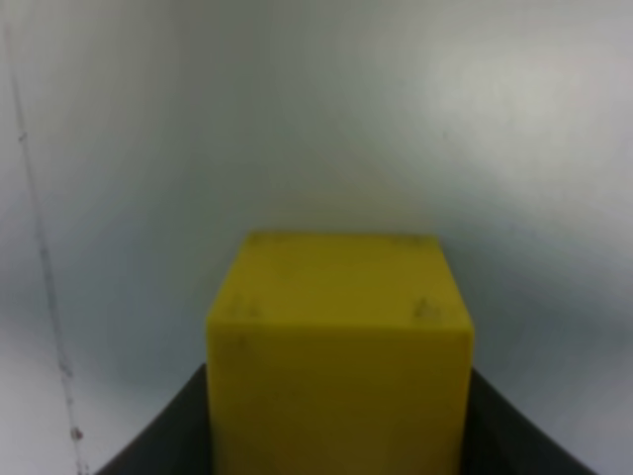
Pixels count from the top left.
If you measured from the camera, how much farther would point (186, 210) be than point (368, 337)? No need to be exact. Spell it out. Four centimetres.
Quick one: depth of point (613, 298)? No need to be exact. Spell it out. Thirteen centimetres.
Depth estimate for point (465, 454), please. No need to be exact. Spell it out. Nine centimetres.
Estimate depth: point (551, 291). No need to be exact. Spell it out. Thirteen centimetres.
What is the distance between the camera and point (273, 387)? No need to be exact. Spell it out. Nine centimetres.
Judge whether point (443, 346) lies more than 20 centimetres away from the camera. Nope.
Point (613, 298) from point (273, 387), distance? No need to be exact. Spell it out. Eight centimetres.
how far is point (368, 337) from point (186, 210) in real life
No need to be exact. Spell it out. Six centimetres.
